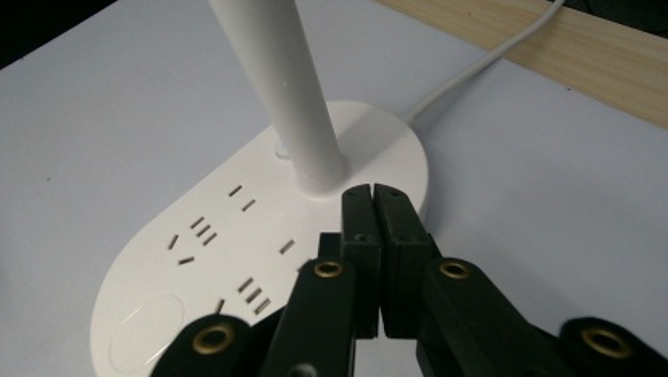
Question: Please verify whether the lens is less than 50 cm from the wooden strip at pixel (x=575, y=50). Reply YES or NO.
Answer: YES

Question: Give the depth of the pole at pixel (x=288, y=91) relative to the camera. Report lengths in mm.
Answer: About 115 mm from the camera.

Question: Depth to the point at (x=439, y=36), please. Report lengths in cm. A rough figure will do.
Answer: It's roughly 25 cm from the lens.

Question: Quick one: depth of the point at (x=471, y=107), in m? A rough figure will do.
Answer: Around 0.22 m.

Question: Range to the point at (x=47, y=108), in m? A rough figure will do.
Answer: It's roughly 0.30 m from the lens.

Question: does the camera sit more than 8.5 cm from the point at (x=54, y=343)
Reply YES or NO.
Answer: YES

